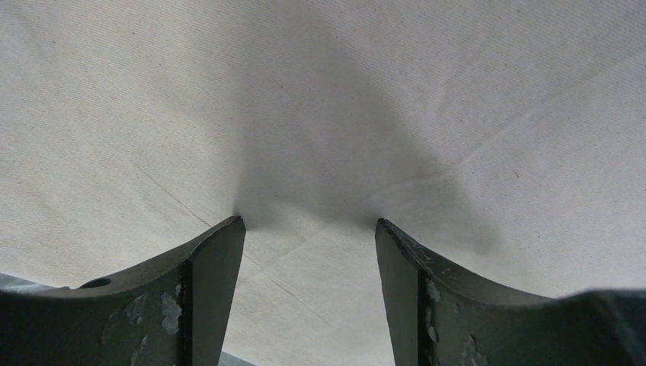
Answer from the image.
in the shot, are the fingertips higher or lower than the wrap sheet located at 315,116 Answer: lower
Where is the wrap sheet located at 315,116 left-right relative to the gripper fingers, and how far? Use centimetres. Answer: right by 0.3
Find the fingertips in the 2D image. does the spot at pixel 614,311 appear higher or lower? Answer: lower
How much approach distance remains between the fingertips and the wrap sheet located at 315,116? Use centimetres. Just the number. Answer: 1.8
